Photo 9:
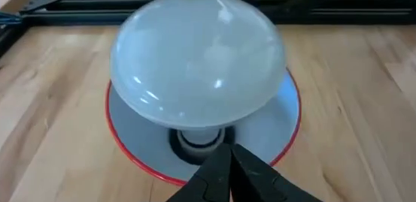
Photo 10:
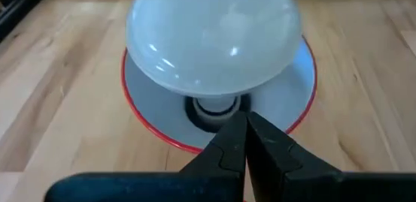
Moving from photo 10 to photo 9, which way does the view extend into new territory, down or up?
up
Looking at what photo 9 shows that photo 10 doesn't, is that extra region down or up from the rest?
up
